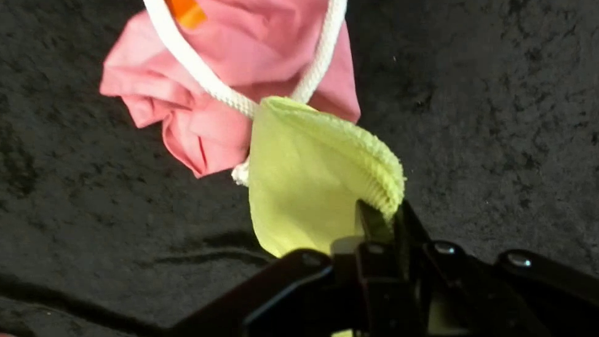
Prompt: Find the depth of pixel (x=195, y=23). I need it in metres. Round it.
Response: 0.34 m

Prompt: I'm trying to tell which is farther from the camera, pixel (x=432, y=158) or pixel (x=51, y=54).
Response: pixel (x=432, y=158)

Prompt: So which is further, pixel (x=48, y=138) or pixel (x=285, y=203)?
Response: pixel (x=48, y=138)

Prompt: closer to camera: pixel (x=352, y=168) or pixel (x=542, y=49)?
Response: pixel (x=352, y=168)

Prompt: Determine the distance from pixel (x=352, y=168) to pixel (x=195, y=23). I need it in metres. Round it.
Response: 0.22 m

